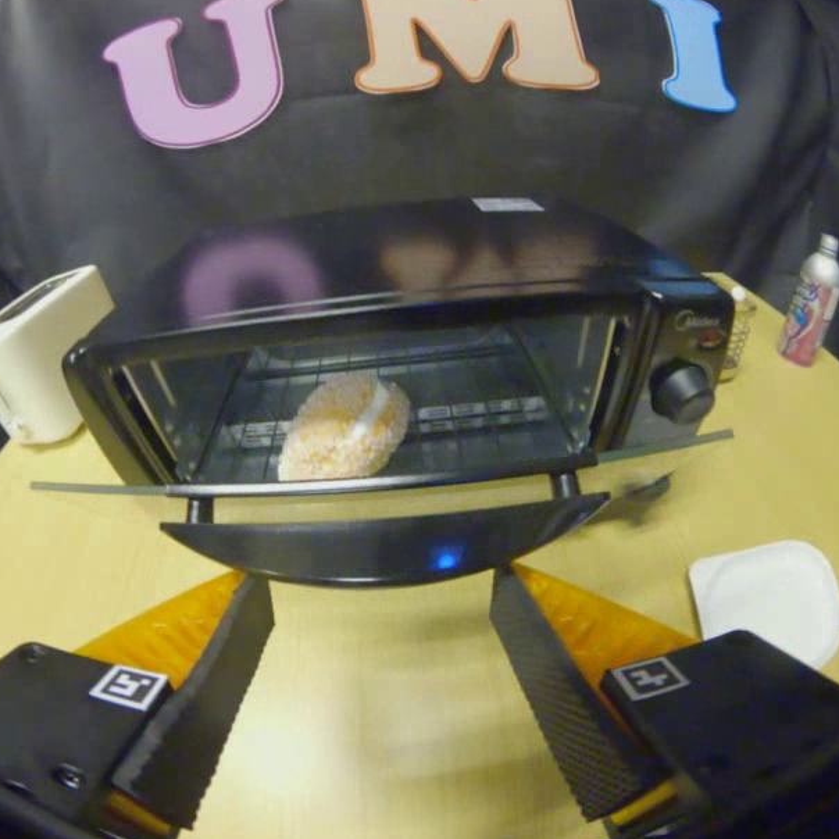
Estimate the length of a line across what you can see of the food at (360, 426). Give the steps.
Actual size ≈ 6.0 cm
Edges: (288, 426), (407, 426)
Size in the image = 407 - 288 = 119 px
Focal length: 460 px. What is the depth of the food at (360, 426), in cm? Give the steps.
Depth = focal length · actual size / size in the image = 460 · 6.0 / 119 = 23.2 cm
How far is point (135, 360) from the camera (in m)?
0.182
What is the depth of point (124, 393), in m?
0.196
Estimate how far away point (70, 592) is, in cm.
25.5
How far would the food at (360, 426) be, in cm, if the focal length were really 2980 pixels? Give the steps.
Depth = focal length · actual size / size in the image = 2980 · 6.0 / 119 = 150.3 cm
